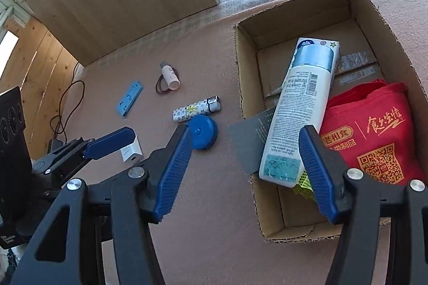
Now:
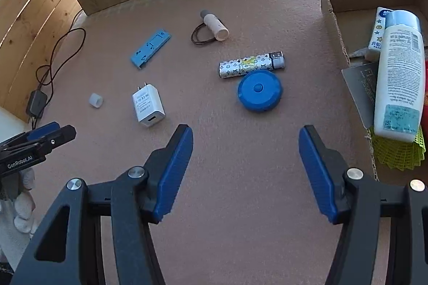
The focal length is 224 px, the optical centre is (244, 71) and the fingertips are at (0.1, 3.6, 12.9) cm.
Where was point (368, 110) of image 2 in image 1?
[256, 157]
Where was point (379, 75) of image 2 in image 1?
[270, 123]
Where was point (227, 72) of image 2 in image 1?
[178, 118]
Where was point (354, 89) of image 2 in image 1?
[246, 139]
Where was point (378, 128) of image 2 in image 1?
[260, 174]
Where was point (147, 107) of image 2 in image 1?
[128, 151]
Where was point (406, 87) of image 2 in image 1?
[288, 137]
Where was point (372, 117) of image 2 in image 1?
[259, 163]
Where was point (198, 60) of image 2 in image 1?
[161, 108]
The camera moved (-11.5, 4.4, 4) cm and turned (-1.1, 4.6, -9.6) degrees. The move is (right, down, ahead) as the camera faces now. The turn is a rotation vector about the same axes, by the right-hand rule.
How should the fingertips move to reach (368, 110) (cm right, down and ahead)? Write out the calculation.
In image 1: (256, 157)
Lens distortion: too large to triangulate
Depth ≈ 15.5 cm
Right of the camera ≈ 9.7 cm
Down from the camera ≈ 3.0 cm
From the fingertips = (right, down, depth) - fingertips = (9.7, 3.0, 15.5) - (0.1, 3.6, 12.9) = (9.6, -0.6, 2.6) cm
Would the fingertips close on that exact spot? no
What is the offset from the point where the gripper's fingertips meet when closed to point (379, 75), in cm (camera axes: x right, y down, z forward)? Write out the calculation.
In image 1: (270, 123)
Lens distortion: too large to triangulate
Depth ≈ 16.6 cm
Right of the camera ≈ 11.5 cm
Down from the camera ≈ 0.3 cm
From the fingertips = (right, down, depth) - fingertips = (11.5, 0.3, 16.6) - (0.1, 3.6, 12.9) = (11.4, -3.3, 3.7) cm
Would the fingertips close on that exact spot? no
